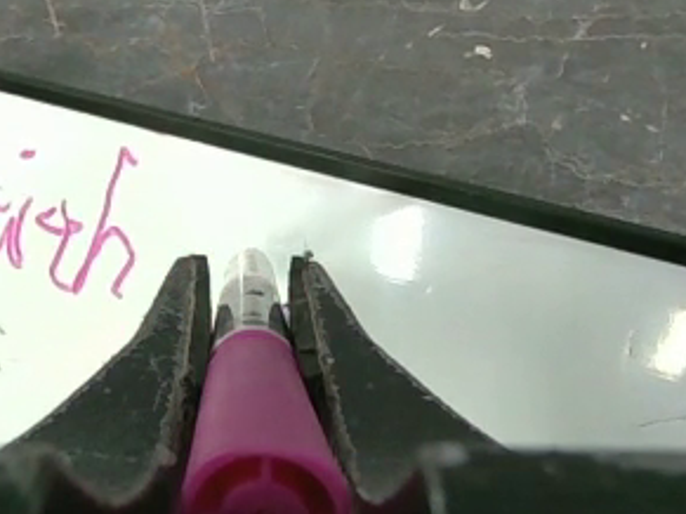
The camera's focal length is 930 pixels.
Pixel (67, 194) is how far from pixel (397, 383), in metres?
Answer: 0.19 metres
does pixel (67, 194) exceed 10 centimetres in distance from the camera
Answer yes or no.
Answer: yes
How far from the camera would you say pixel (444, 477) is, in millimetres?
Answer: 40 millimetres
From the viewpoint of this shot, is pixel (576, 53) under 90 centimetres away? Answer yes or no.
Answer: yes
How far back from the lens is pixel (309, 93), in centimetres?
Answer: 40 centimetres
